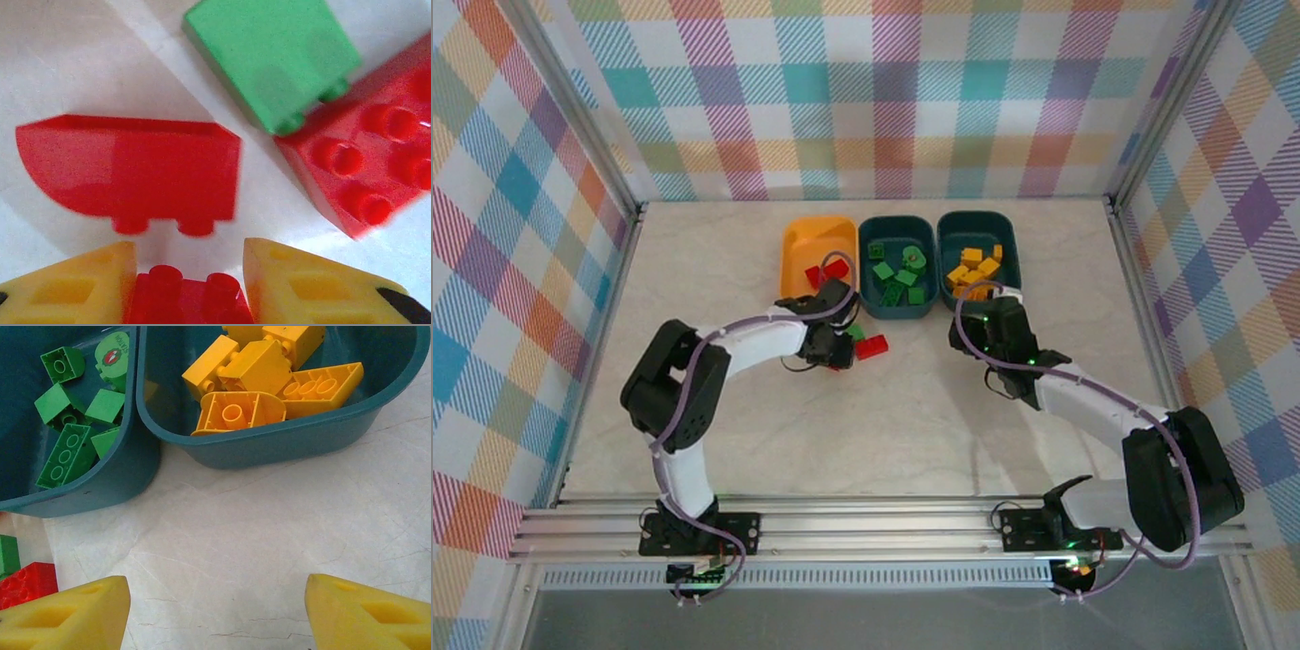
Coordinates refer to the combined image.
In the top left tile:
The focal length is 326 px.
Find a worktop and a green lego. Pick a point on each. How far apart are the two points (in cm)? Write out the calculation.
Worktop: pixel (1, 59), depth ≈ 9.3 cm
Green lego: pixel (270, 33), depth ≈ 8.2 cm
Gap across the image ≈ 7.5 cm
Depth gap = 9.3 − 8.2 = 1.1 cm
Total distance = √(gap across the image² + depth gap²) = √(7.5² + 1.1²) = 7.6 cm
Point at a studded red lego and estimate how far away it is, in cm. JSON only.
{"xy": [377, 158], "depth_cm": 8.4}
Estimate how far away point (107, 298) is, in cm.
6.3
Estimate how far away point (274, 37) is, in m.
0.082
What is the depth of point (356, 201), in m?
0.083
